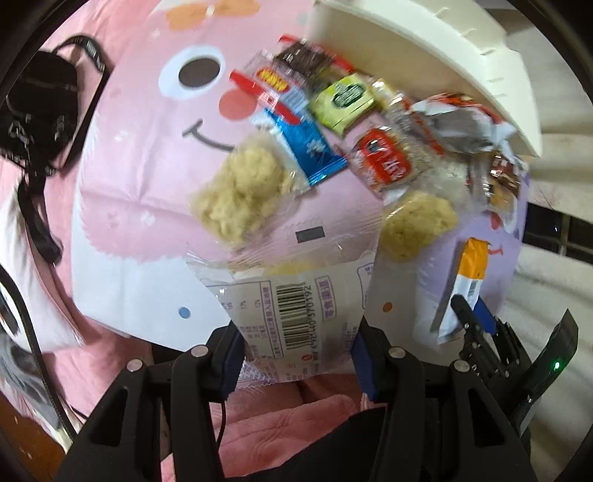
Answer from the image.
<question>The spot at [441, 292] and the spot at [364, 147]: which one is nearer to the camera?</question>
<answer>The spot at [364, 147]</answer>
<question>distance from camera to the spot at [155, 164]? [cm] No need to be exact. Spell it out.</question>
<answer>Seventeen centimetres</answer>
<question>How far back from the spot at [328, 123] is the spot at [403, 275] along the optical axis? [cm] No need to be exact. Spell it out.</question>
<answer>Six centimetres</answer>
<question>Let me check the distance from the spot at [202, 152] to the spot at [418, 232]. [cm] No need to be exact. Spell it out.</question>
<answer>Twenty centimetres</answer>
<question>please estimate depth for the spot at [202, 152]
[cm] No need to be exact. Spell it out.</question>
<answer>Seventeen centimetres</answer>
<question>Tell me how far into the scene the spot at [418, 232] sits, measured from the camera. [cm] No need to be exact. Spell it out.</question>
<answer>Eighteen centimetres</answer>
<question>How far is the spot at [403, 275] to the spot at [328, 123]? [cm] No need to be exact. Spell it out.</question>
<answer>Seventeen centimetres</answer>
